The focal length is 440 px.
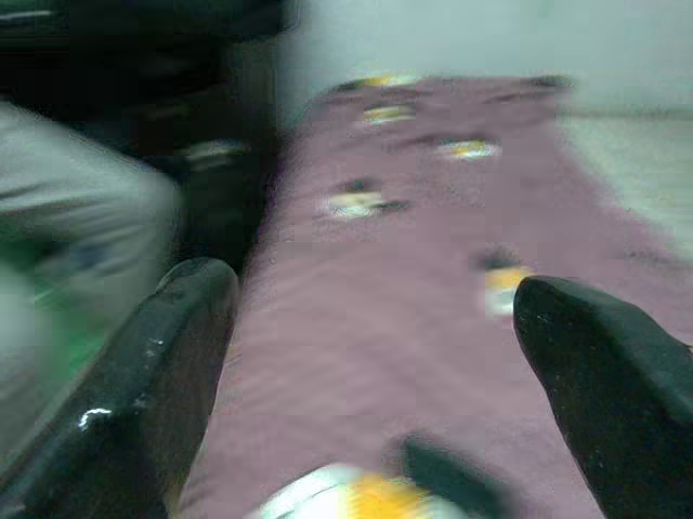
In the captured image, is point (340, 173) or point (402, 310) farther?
point (340, 173)

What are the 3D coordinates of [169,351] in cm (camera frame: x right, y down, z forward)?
(-2.6, 1.4, 6.4)

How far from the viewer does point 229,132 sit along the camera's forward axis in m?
0.962

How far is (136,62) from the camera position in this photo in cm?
88.0

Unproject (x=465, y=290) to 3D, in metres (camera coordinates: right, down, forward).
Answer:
(0.154, 0.042, 0.580)

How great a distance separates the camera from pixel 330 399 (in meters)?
0.430

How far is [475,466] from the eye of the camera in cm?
37.2

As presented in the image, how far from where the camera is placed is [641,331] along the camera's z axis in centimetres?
6.8

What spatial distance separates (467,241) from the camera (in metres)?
0.674

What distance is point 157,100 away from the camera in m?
0.922

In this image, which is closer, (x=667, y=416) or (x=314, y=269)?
(x=667, y=416)

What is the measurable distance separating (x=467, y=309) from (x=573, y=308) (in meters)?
0.485

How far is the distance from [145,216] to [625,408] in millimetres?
777

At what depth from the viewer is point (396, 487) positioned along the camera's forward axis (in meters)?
0.356

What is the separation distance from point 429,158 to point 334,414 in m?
0.643

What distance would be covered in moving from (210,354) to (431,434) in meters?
0.359

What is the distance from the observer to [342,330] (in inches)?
20.22

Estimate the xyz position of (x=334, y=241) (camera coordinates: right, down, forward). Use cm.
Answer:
(-2.1, -2.6, 67.3)

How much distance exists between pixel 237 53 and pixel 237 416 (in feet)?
2.388

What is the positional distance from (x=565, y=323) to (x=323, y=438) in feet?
1.151

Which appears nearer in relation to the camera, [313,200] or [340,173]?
[313,200]

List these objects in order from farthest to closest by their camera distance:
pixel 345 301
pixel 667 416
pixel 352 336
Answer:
pixel 345 301 → pixel 352 336 → pixel 667 416

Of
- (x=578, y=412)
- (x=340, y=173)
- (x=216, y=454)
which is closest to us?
(x=578, y=412)
